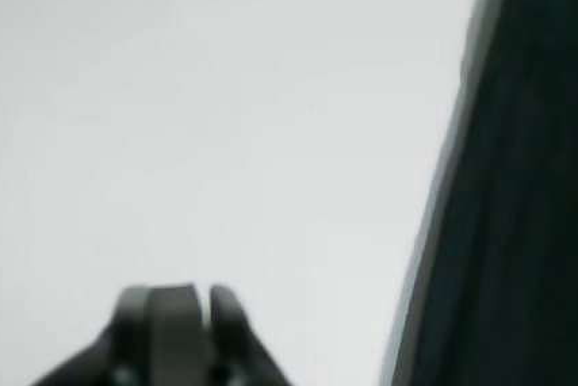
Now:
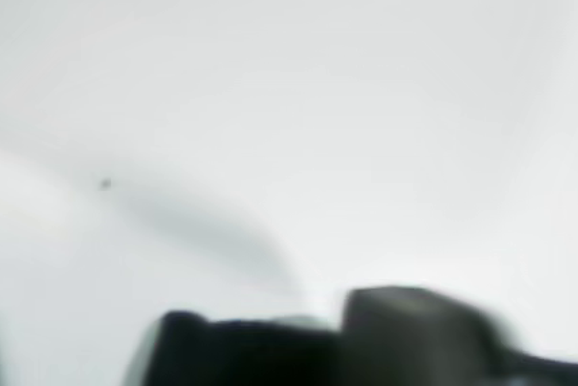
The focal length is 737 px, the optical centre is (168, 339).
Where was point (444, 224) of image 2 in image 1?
out of view
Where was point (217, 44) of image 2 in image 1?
out of view
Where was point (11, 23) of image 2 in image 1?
out of view
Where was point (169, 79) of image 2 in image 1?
out of view
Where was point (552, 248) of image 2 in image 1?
out of view
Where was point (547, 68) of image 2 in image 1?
out of view
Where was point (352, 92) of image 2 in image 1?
out of view
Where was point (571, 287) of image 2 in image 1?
out of view
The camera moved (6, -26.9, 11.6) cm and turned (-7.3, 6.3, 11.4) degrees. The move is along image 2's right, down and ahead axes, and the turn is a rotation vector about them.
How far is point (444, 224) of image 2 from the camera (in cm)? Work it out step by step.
Match in image 1: out of view, so can't triangulate
Depth ≈ 14.2 cm
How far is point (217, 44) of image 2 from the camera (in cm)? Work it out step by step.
Match in image 1: out of view, so can't triangulate
Depth ≈ 14.5 cm
